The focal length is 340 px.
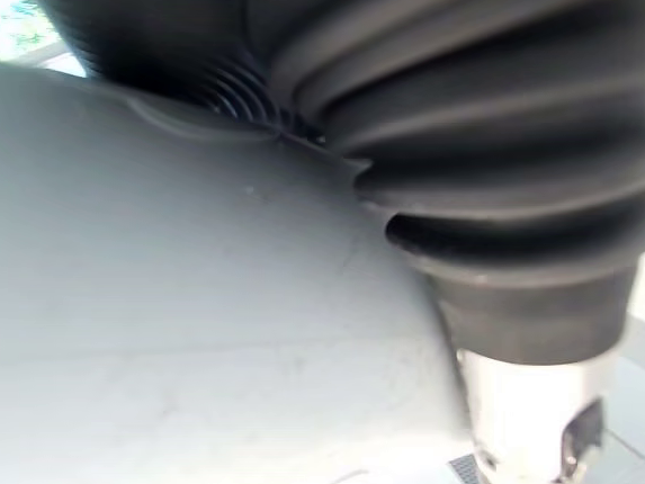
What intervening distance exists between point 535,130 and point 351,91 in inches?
1.17

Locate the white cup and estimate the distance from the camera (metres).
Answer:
(173, 317), 0.058 metres

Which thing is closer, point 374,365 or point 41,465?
point 41,465

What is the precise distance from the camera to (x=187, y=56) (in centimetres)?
8.5

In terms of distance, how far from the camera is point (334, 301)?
0.233 ft

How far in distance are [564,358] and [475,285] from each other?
23 mm

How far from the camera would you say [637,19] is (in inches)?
1.73

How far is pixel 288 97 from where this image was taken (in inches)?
2.77

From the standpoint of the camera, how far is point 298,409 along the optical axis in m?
0.065

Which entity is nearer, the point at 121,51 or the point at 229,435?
the point at 229,435

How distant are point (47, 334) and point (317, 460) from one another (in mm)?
54

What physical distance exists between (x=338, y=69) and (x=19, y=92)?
5.5cm

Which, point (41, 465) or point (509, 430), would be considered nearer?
point (41, 465)

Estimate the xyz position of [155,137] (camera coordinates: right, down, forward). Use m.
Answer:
(-0.033, -0.021, 0.068)

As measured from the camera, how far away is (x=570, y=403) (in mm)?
69

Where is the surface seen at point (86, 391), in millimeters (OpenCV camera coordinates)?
(-37, 23, 52)

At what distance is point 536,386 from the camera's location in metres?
0.069

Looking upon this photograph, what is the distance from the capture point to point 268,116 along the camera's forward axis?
0.299 ft
